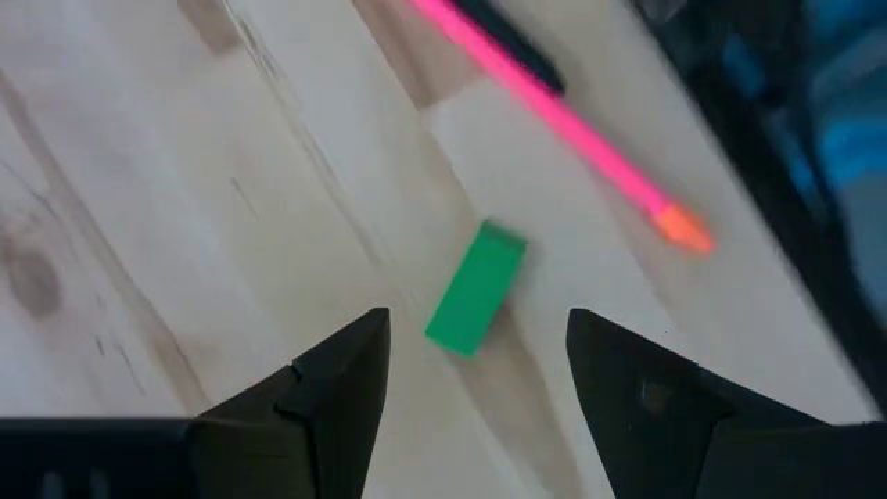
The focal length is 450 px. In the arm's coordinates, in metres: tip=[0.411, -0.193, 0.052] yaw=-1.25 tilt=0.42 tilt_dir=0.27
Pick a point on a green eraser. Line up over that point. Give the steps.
Green eraser: at (476, 293)
Where the gripper would land: (471, 315)
Offset right in the image ≈ 0.002 m
Offset up in the image ≈ 0.008 m
Image right, in the arm's axes = (cos(yaw), sin(yaw)) = (cos(-1.25), sin(-1.25)) = (0.315, -0.949)
Image up, in the arm's axes = (-sin(yaw), cos(yaw)) = (0.949, 0.315)
Move = offset right × image right + offset up × image up = 0.002 × (0.315, -0.949) + 0.008 × (0.949, 0.315) = (0.008, 0.001) m
Goal = tip + move = (0.411, -0.193) + (0.008, 0.001) = (0.419, -0.192) m
Distance to move = √(0.008² + 0.001²) = 0.008 m
Lined up before moving (within 0.02 m)? 0.008 < 0.02, so yes
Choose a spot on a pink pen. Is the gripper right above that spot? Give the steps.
Pink pen: at (672, 219)
Where the gripper would land: (471, 315)
Offset right in the image ≈ 0.078 m
Offset up in the image ≈ 0.036 m
Image right, in the arm's axes = (cos(yaw), sin(yaw)) = (cos(-1.25), sin(-1.25)) = (0.315, -0.949)
Image up, in the arm's axes = (-sin(yaw), cos(yaw)) = (0.949, 0.315)
Move = offset right × image right + offset up × image up = 0.078 × (0.315, -0.949) + 0.036 × (0.949, 0.315) = (0.059, -0.063) m
Goal = tip + move = (0.411, -0.193) + (0.059, -0.063) = (0.470, -0.256) m
Distance to move = √(0.059² + (-0.063)²) = 0.086 m
Lined up (within 0.02 m)? 0.086 ≥ 0.02, so no
